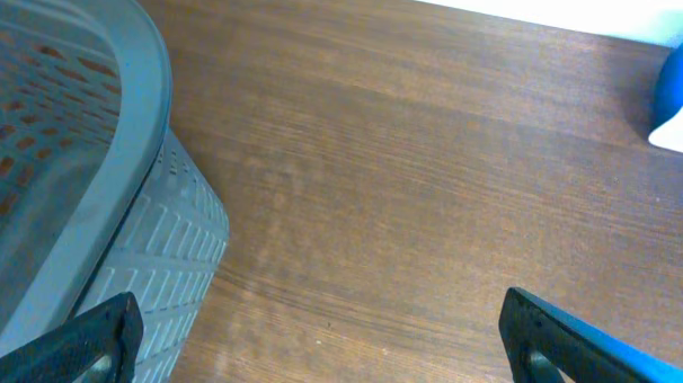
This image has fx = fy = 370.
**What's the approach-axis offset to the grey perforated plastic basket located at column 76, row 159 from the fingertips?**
around 12.1 in

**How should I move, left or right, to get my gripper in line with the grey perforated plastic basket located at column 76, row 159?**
left

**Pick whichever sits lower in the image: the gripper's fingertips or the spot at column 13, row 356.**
the spot at column 13, row 356

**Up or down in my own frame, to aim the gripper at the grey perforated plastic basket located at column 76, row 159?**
down

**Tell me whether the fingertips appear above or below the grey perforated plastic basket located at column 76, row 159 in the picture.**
below

